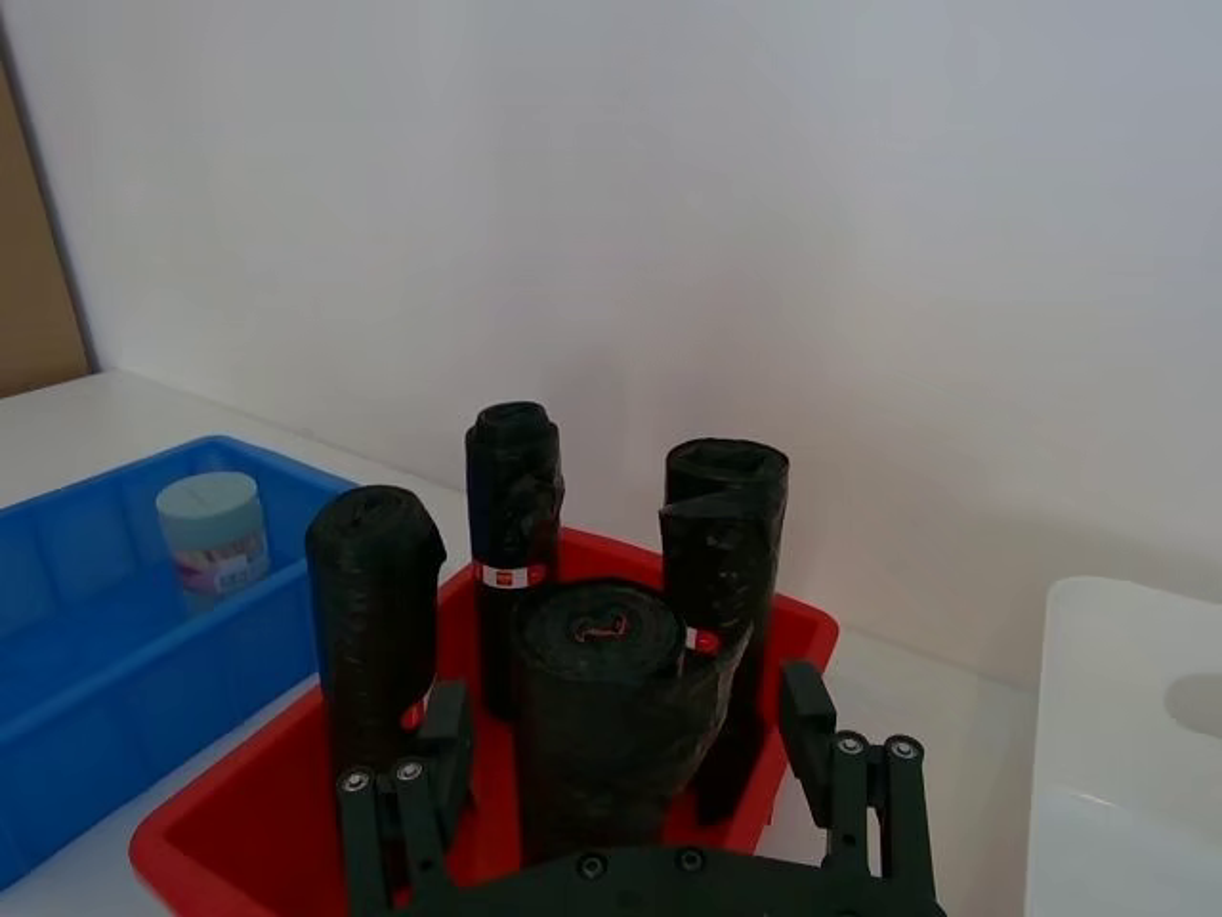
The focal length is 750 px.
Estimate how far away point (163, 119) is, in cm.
58.4
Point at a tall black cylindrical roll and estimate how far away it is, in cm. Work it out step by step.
Location: (516, 482)
Endpoints: (474, 561), (556, 557)
Apparent size = √((556 - 474)² + (561 - 557)²) = 82 px
Actual size ≈ 3.6 cm
Distance from the camera = focal length · actual size / apparent size = 750 · 3.6 / 82 = 32.9 cm
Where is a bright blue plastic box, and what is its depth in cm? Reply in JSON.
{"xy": [121, 686], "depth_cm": 30.0}
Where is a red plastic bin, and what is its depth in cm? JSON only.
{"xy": [243, 845], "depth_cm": 26.3}
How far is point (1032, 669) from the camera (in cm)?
40.9
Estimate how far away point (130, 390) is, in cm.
70.8
